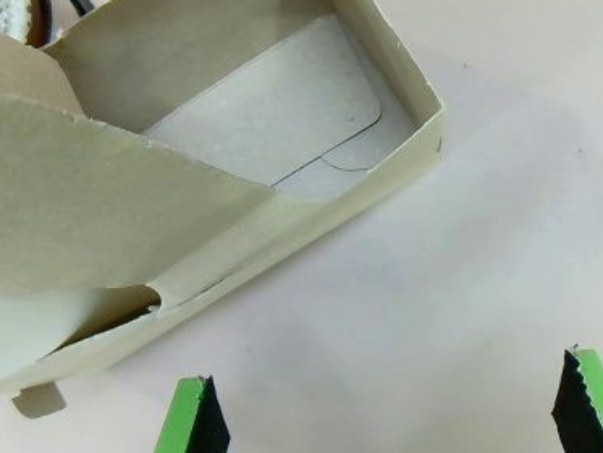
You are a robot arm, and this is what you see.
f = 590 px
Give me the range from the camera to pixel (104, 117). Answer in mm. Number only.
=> 238
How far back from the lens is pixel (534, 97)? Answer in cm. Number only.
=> 22.9
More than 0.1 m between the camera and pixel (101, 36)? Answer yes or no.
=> Yes.
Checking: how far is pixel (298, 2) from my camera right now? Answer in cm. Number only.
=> 23.2
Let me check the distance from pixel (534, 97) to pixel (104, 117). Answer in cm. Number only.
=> 18.2
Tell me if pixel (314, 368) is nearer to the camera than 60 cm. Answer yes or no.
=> Yes.
